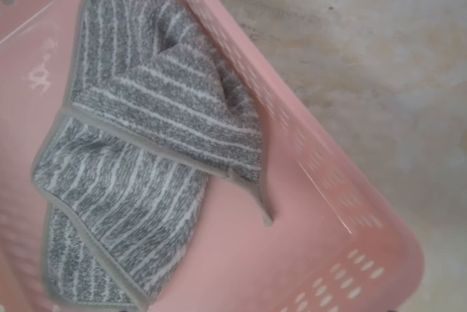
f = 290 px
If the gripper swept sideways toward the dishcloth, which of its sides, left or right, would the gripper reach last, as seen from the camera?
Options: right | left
left
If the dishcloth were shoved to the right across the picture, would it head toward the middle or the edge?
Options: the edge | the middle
the middle
